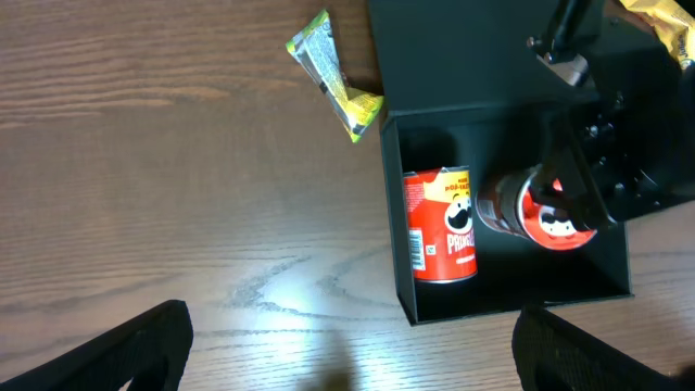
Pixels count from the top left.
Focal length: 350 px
In end-effector coordinates, the vertical delta from the gripper's pointing axis to the box at [474, 92] is 2.0 centimeters up.
Laterally, the box at [474, 92] lies away from the gripper tips by 10.4 centimeters right.
The remaining forward travel before the fingers are even with the red can at [438, 188] is 20.9 centimeters.
The side of the gripper that the red can at [438, 188] is on is the right.
